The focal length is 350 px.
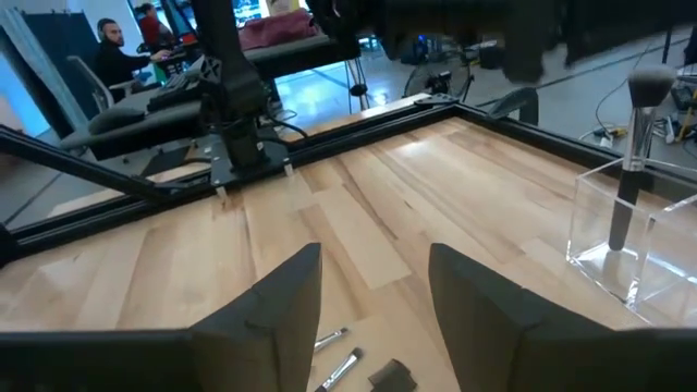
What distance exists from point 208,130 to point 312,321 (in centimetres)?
50.0

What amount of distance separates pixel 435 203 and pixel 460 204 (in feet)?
0.09

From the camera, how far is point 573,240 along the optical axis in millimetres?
311

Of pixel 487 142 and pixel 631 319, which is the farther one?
pixel 487 142

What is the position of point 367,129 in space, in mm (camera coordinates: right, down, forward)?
(39, -119, 612)

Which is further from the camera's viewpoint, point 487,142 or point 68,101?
point 68,101

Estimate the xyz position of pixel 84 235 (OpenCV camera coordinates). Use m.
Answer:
(-0.375, 0.054, 0.504)

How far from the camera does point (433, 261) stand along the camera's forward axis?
0.10 meters

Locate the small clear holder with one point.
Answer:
(626, 245)

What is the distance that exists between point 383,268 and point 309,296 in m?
0.26

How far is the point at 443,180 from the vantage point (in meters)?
0.45

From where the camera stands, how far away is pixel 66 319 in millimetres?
355

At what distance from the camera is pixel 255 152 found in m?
0.55

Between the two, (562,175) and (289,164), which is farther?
(289,164)

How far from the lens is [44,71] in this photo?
4.05 m

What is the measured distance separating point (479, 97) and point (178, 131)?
2.93m

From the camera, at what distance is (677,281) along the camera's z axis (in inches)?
9.99

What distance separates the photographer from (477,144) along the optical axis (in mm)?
510
